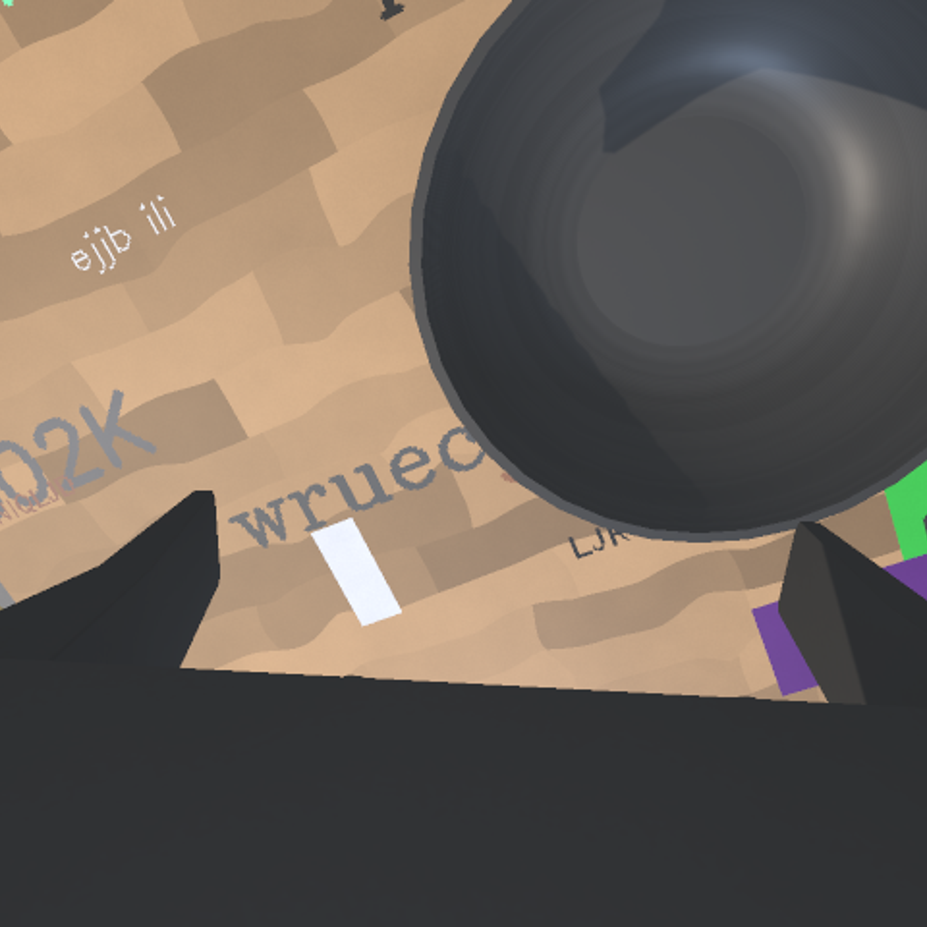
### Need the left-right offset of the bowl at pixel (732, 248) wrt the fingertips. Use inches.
Measured left/right from the fingertips, the bowl at pixel (732, 248) sits 2.7 inches to the right.

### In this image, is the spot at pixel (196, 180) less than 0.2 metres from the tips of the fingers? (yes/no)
yes

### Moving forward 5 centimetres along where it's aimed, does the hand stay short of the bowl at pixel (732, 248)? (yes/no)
yes

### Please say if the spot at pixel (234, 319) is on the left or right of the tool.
To line up with the spot at pixel (234, 319), the gripper must shift left.

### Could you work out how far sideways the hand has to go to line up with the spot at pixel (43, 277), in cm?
Compared with the fingertips, the spot at pixel (43, 277) sits off to the side by 13.6 centimetres to the left.

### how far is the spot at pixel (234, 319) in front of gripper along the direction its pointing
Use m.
The forward offset of the spot at pixel (234, 319) from the gripper's fingertips along the gripper's pointing direction is 0.129 metres.

